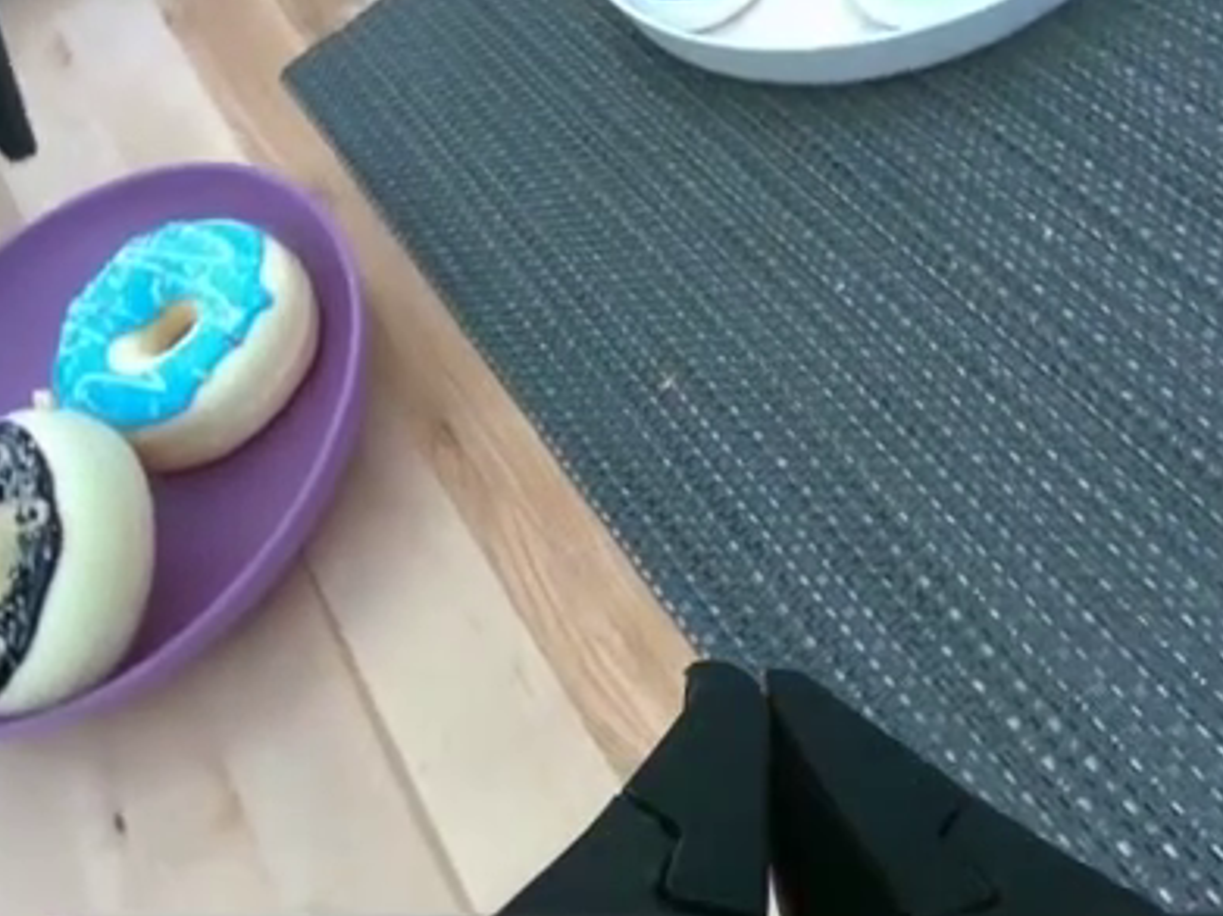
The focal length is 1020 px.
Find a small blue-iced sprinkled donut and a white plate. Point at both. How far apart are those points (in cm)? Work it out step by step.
Small blue-iced sprinkled donut: at (192, 326), depth ≈ 29.9 cm
White plate: at (802, 39), depth ≈ 30.5 cm
Gap in the image plane ≈ 20.1 cm
Depth gap = 30.5 - 29.9 = 0.6 cm
Distance = sqrt(gap in the image plane^2 + depth gap^2) = sqrt(20.1^2 + 0.6^2) = 20.1 cm
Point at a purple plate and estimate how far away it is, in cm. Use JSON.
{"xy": [239, 508], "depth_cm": 29.5}
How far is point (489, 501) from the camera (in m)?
0.28
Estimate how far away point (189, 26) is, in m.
0.43
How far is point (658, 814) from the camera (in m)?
0.07
